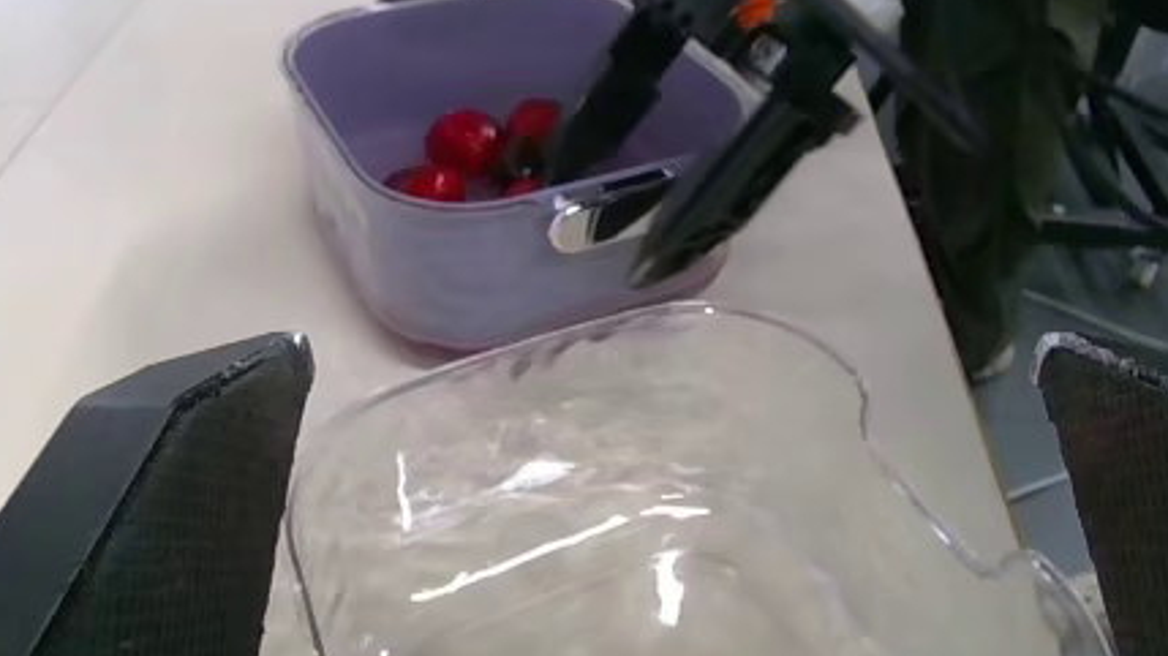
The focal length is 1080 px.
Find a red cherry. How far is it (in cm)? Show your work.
Position in the image: (461, 140)
Edge pixels: (432, 127), (501, 154)
Span in the image = √((501 − 432)² + (154 − 127)²) = 74 px
Actual span ≈ 2.9 cm
Distance from the camera = focal length × actual span ÷ span in the image = 1080 × 2.9 ÷ 74 = 42.3 cm
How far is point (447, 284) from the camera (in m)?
0.34
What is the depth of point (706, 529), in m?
0.32
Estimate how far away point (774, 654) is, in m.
0.29
